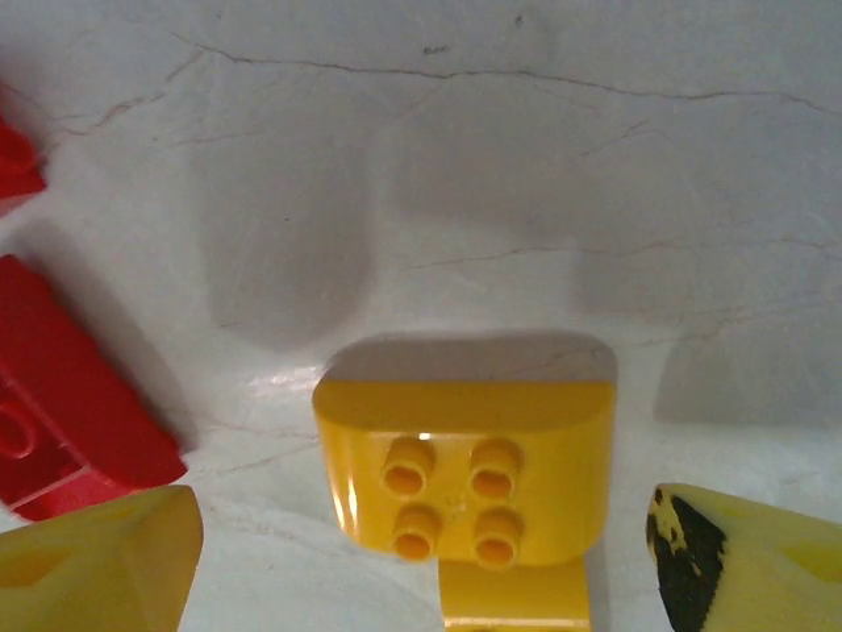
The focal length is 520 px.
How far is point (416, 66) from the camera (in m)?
0.088
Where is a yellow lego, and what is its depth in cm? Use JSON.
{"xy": [483, 477], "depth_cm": 9.6}
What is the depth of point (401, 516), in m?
0.102
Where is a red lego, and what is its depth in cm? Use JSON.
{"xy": [83, 444], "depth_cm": 10.9}
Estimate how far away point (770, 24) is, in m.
0.077
